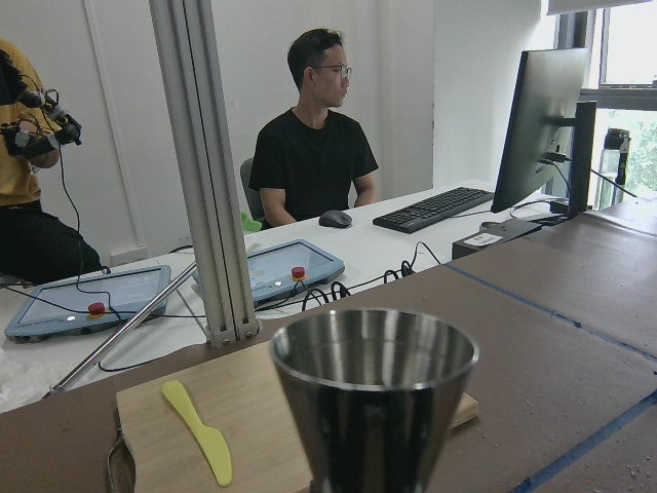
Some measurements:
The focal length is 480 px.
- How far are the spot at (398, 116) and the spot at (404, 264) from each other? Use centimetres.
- Around 179.2 cm
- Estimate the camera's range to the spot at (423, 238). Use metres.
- Around 1.268 m
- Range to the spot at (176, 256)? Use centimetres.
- Around 126.5 cm
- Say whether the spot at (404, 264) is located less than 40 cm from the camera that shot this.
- No
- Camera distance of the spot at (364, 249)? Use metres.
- Around 1.234 m
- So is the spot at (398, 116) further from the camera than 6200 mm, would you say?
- No
